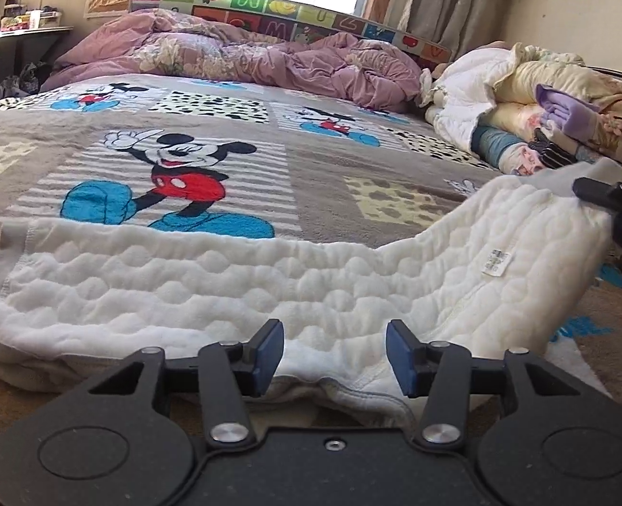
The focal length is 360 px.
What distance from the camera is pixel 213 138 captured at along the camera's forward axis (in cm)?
54.9

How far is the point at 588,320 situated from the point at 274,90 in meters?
1.195

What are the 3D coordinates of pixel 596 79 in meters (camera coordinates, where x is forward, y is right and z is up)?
(0.617, 0.731, 0.448)

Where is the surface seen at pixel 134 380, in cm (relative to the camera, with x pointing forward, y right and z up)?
(8.3, -4.8, -3.4)

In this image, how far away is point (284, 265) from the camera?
0.239 m

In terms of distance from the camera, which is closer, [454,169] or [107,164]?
[107,164]

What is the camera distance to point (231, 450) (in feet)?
0.186

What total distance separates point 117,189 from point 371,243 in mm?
273

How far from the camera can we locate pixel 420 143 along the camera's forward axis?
89.4 cm

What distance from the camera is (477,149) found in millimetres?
969

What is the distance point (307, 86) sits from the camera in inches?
52.61

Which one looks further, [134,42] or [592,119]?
[134,42]

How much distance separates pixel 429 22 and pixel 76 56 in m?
1.766

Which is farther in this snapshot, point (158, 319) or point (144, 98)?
point (144, 98)

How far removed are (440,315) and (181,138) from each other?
18.96 inches

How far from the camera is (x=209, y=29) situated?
1.315 m

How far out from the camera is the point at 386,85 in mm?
1347
